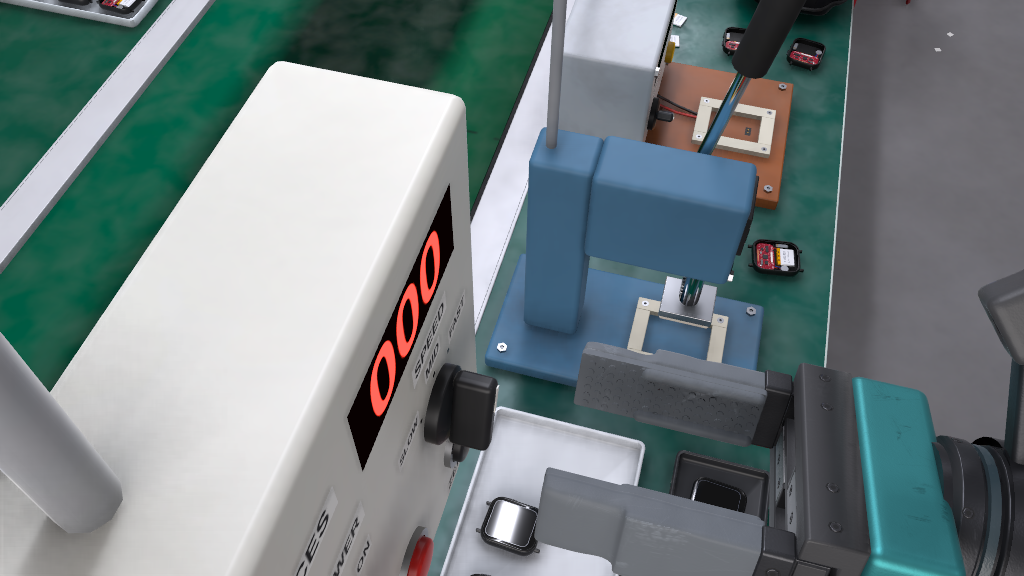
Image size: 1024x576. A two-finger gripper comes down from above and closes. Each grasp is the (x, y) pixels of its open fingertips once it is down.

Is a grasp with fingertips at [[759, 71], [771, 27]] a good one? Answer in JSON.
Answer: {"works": false, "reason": "misses"}

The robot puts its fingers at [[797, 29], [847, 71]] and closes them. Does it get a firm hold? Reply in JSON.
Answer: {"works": false, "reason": "slips"}

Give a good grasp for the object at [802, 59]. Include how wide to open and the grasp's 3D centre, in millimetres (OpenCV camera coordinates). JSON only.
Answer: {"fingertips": [[777, 50], [831, 64]], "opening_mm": 62, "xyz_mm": [333, -262, 1015]}

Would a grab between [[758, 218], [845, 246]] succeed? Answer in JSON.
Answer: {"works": false, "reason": "misses"}

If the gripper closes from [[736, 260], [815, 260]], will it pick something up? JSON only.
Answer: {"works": true}

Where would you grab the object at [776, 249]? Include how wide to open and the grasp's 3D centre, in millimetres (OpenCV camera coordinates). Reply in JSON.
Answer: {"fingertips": [[775, 237], [775, 286]], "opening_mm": 60, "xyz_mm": [247, -25, 837]}

